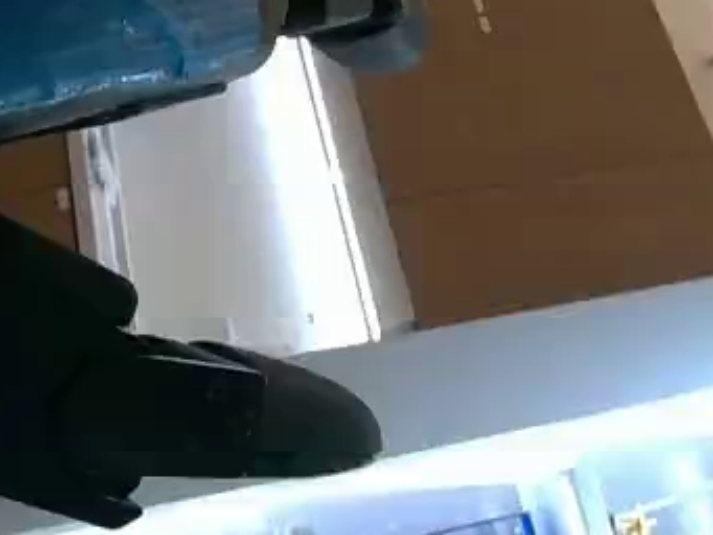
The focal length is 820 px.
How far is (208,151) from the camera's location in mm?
2005

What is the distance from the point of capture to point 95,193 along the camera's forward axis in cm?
183.4

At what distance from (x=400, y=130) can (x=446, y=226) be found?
0.254m

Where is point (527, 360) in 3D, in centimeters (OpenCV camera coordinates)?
(20.5, 11.2, 101.2)

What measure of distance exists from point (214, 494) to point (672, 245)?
4.284 feet

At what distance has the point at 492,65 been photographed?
77.58 inches

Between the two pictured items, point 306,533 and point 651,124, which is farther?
point 651,124

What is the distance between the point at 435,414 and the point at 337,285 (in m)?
0.953

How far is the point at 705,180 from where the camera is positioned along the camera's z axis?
1931 millimetres

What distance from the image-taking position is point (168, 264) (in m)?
1.872

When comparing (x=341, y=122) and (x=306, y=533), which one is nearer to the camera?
(x=306, y=533)

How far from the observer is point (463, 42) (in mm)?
1987

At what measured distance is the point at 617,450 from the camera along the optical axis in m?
1.161

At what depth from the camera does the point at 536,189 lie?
73.19 inches

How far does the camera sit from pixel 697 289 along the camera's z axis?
3.588ft

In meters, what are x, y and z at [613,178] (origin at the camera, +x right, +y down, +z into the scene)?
(0.576, -0.201, 1.898)

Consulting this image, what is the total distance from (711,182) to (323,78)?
92.8 cm

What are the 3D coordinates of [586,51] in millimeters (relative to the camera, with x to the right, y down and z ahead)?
(552, -523, 2022)

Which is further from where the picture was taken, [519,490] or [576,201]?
[576,201]

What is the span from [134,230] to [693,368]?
1279 millimetres

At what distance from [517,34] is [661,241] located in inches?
23.61
